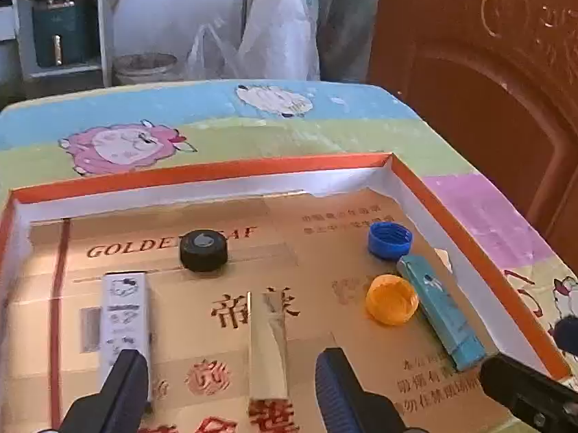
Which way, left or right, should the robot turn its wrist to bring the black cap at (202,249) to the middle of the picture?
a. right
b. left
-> b
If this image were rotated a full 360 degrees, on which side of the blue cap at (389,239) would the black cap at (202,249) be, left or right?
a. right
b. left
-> b
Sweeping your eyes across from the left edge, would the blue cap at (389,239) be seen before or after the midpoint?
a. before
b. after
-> b
